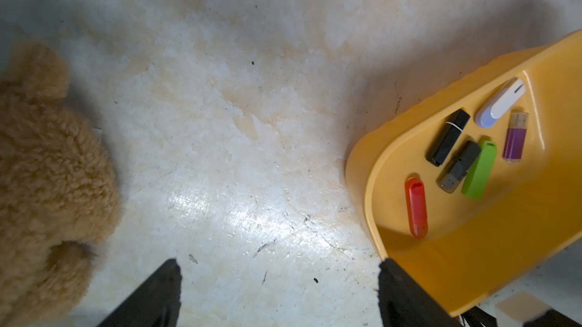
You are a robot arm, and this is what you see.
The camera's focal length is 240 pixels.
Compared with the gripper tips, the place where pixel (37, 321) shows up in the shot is lower.
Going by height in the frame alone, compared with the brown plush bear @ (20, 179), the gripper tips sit lower.
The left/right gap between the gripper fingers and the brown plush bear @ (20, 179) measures 14.6 cm left.
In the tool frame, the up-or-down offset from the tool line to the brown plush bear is 0.8 cm up.
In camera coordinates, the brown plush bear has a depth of 13.1 cm.
